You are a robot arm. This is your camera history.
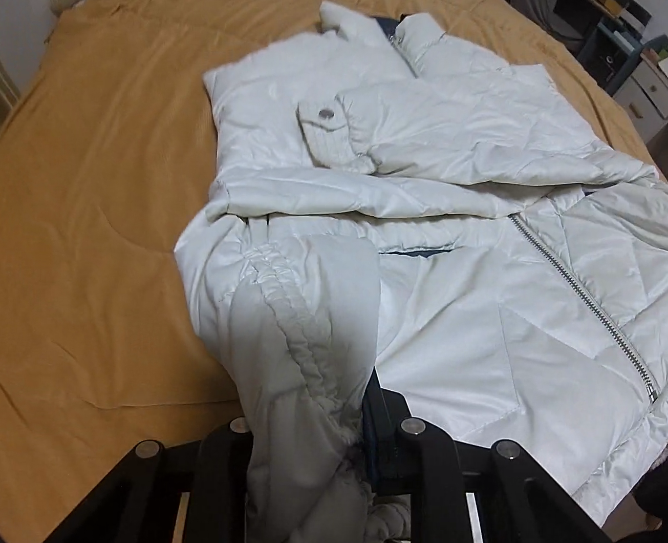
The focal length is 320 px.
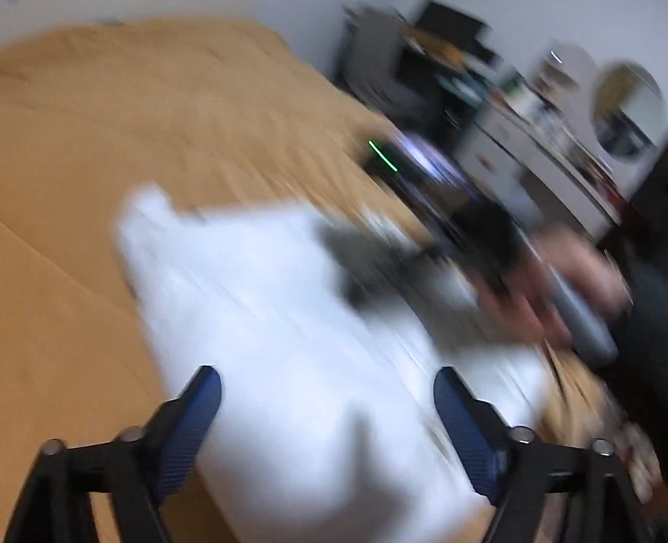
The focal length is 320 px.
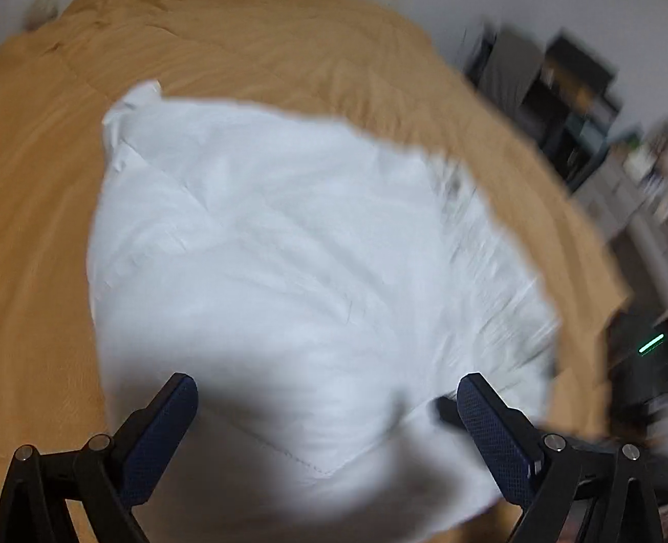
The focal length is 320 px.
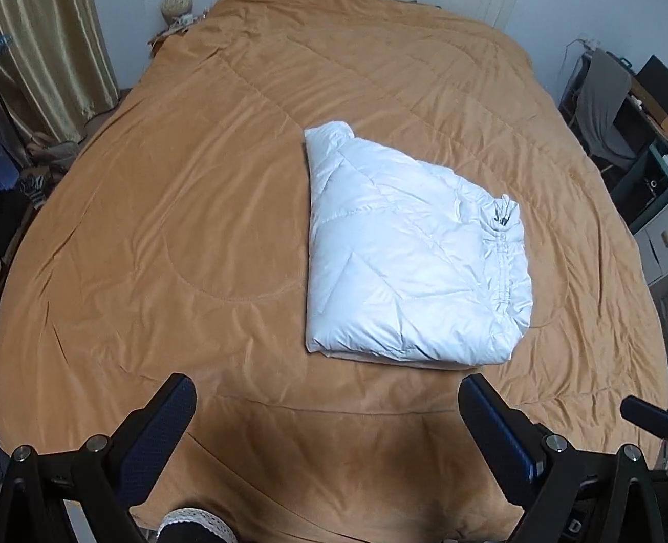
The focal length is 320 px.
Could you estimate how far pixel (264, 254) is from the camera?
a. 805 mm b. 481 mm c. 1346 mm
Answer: b
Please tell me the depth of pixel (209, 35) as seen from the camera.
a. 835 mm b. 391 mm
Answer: a
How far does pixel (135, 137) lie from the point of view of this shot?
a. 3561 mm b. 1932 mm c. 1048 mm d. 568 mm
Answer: d
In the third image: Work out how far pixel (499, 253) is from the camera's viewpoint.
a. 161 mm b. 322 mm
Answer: b
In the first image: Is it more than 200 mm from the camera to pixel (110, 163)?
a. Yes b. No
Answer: a
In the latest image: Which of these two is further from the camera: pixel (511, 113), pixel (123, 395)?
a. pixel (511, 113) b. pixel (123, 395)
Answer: a
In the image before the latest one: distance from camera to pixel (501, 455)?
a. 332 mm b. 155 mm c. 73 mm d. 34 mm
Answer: c
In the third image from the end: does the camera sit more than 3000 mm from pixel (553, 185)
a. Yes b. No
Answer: b
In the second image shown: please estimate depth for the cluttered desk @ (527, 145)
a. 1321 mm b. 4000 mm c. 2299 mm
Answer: a
